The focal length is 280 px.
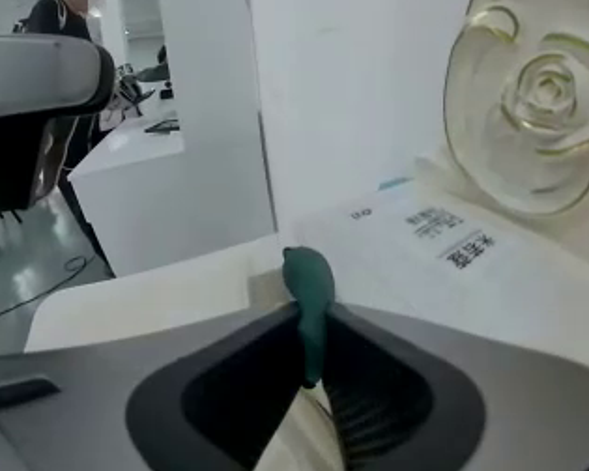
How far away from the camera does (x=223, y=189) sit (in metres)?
0.853

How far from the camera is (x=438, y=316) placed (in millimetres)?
124

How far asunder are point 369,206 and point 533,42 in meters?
0.153

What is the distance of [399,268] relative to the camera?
151mm

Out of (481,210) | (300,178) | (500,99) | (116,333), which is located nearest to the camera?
(500,99)

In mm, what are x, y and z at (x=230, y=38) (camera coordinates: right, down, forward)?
(-185, -517, 627)

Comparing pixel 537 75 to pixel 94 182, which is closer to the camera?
pixel 537 75

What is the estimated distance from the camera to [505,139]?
137mm

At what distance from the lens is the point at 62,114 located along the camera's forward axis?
85mm

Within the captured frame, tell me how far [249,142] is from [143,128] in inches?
24.24

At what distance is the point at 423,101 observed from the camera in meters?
0.217

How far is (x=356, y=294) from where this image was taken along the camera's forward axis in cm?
14.6

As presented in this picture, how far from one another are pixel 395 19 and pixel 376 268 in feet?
0.762

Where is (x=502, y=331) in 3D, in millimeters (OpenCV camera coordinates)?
(93, 49, 113)

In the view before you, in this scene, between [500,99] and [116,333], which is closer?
[500,99]

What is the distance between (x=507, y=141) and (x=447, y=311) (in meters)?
0.107

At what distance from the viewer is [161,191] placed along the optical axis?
2.648 feet

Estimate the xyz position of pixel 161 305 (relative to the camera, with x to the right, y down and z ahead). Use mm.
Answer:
(-133, 74, 283)

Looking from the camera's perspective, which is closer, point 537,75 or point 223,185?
point 537,75

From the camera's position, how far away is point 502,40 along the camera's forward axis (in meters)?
0.113

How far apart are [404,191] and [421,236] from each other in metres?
0.065

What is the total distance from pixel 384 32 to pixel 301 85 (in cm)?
25.2

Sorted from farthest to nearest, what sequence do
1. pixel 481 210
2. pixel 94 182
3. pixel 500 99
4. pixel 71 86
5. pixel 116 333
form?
pixel 94 182 → pixel 116 333 → pixel 481 210 → pixel 500 99 → pixel 71 86
